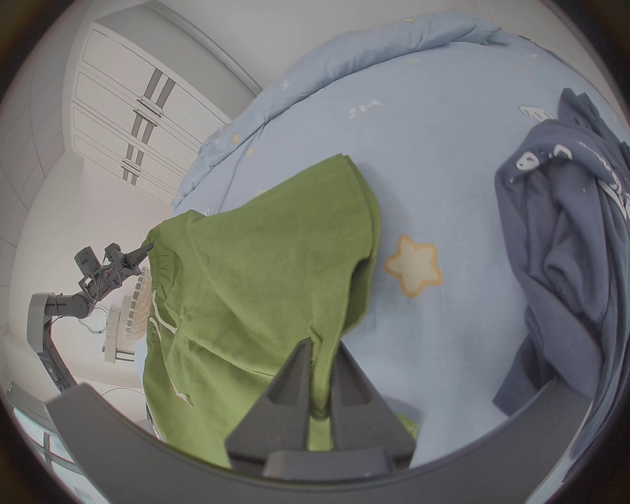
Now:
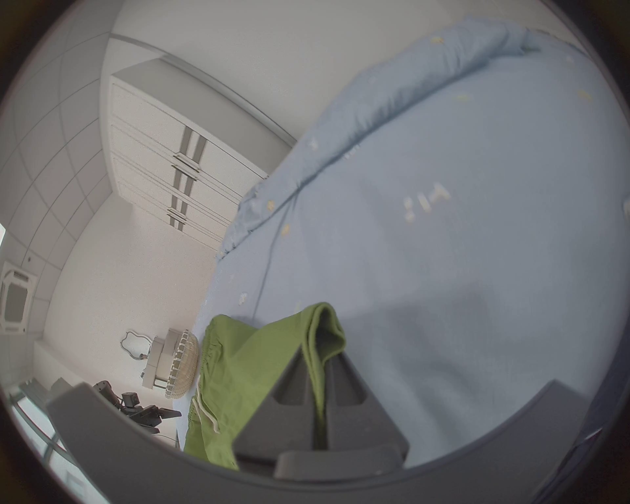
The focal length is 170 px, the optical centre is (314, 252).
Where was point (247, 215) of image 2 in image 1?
[210, 152]
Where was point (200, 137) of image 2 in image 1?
[168, 80]
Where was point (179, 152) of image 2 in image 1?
[143, 95]
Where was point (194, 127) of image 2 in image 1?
[165, 70]
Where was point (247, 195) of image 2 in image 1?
[209, 138]
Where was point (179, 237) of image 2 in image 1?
[132, 192]
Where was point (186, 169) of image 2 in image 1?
[148, 114]
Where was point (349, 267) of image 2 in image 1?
[305, 150]
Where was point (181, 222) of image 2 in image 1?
[135, 175]
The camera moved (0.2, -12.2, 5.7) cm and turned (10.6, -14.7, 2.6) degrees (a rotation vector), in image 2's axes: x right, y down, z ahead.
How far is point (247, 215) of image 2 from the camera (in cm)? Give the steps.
Same point in image 1: (210, 152)
Lens distortion: too large to triangulate
Depth ≈ 66.9 cm
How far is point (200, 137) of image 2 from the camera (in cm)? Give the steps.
Same point in image 1: (168, 80)
Lens distortion: too large to triangulate
Depth ≈ 82.0 cm
